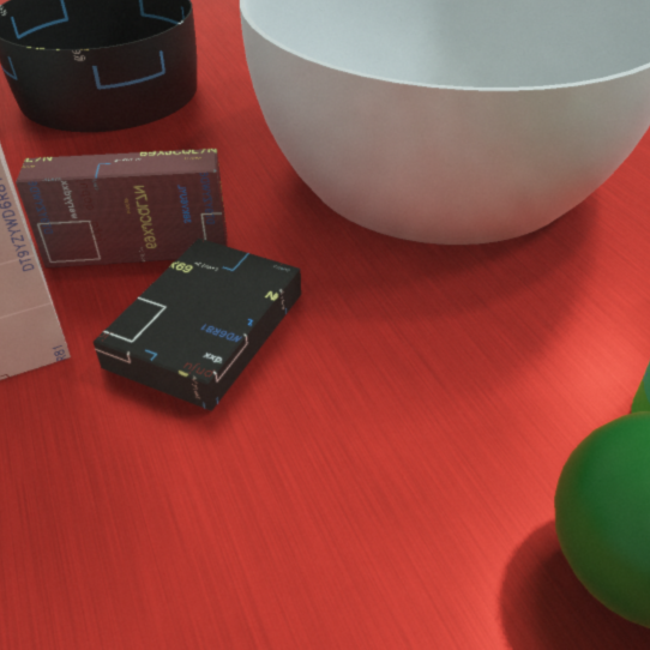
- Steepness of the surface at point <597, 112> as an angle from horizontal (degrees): 87
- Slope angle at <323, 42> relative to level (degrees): 73
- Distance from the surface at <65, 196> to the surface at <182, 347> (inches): 3.5
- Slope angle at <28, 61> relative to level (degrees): 89
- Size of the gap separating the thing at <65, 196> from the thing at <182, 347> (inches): 0.2
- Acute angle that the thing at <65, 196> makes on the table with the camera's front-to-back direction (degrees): 84
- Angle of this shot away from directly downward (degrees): 47
